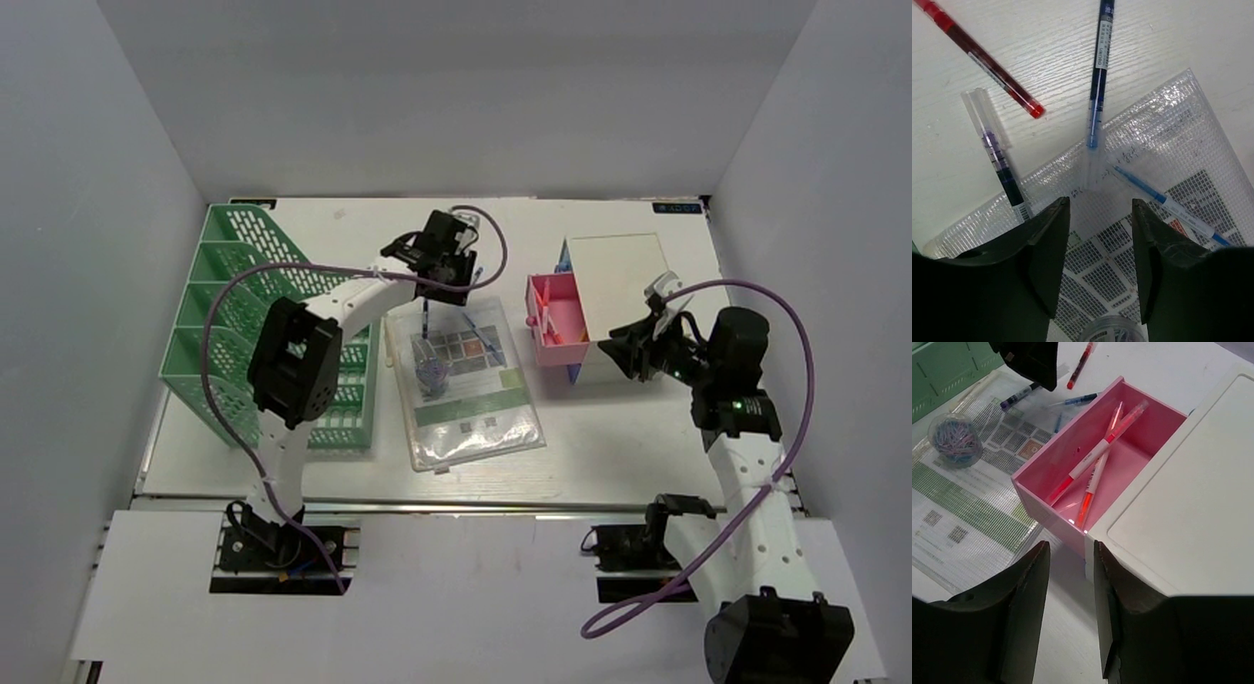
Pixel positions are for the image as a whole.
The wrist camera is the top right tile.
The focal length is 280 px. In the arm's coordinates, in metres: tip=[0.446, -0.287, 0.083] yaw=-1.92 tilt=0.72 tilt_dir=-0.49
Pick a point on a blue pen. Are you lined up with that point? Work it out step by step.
Blue pen: pixel (1098, 78)
Spot straight below the gripper: (1093, 182)
Error right in the picture ≈ 0.003 m
Error up in the picture ≈ 0.073 m
Picture right, in the arm's axes = (cos(yaw), sin(yaw)) = (cos(-1.92), sin(-1.92)) = (-0.342, -0.940)
Picture up, in the arm's axes = (-sin(yaw), cos(yaw)) = (0.940, -0.342)
Move = error right * picture right + error up * picture up = 0.003 * (-0.342, -0.940) + 0.073 * (0.940, -0.342) = (0.068, -0.028) m
Goal = tip + move = (0.446, -0.287) + (0.068, -0.028) = (0.514, -0.315) m
Length of the move = sqrt(0.068^2 + (-0.028)^2) = 0.074 m
Lined up (within 0.02 m)? 0.074 >= 0.02, so no
